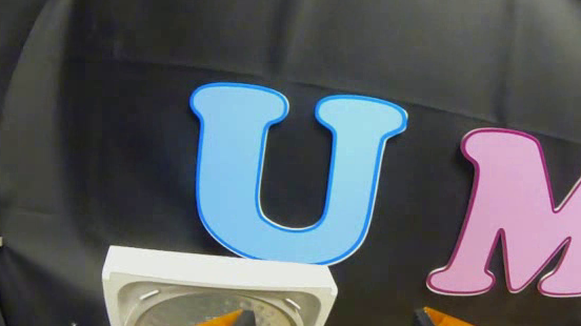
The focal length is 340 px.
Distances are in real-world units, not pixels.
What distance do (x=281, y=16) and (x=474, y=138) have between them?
370 millimetres

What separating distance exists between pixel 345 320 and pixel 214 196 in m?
0.336

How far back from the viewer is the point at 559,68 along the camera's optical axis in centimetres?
38.4

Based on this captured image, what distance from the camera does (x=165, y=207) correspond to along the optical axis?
57.8 cm

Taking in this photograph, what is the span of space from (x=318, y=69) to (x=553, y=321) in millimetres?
677

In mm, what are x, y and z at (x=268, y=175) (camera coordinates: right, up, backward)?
(-34, -21, -522)

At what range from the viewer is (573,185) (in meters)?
0.387

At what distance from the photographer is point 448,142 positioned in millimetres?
447

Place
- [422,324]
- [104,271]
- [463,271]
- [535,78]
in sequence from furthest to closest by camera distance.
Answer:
[463,271] → [535,78] → [104,271] → [422,324]

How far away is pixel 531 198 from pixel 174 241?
0.612 meters

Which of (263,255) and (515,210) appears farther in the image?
(263,255)

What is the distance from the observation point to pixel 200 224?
564mm

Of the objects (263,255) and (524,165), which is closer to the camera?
(524,165)

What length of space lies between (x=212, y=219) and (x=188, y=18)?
0.402m

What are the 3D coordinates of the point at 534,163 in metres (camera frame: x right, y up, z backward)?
(0.359, -0.001, -0.405)

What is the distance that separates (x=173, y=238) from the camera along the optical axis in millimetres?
582

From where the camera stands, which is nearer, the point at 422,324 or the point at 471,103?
the point at 422,324

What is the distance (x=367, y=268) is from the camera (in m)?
0.503

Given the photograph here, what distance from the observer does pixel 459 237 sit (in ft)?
1.499

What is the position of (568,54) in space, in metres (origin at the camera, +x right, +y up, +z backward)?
(0.439, 0.204, -0.375)

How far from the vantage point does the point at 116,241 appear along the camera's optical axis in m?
0.621

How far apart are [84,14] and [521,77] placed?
34.83 inches

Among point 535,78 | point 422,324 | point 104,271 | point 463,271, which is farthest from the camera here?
point 463,271
